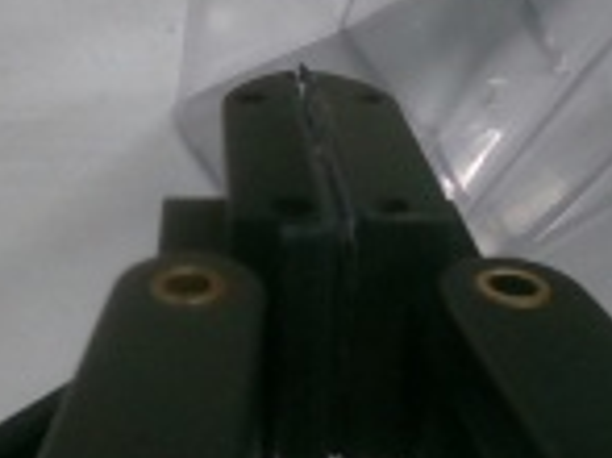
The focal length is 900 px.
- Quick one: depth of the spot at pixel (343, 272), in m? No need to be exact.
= 0.09
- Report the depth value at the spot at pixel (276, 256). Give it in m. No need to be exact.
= 0.09
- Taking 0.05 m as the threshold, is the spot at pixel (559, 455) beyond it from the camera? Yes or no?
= Yes.
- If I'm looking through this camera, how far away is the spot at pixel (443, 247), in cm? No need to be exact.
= 9
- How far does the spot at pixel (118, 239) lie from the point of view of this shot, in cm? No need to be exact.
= 16
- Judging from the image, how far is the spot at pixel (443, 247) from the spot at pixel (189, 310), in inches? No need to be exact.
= 1
